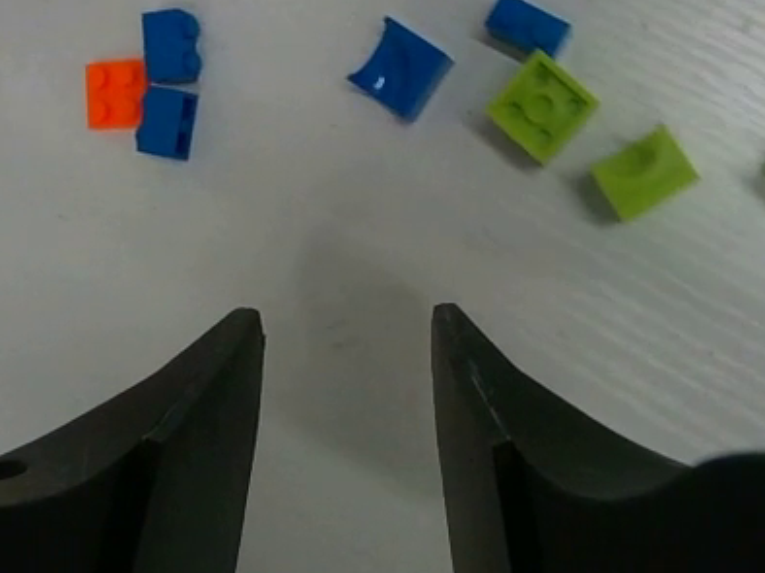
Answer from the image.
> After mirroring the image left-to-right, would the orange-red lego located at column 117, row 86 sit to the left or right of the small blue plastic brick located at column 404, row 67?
right
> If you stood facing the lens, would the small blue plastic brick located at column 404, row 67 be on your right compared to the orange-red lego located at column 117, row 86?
no
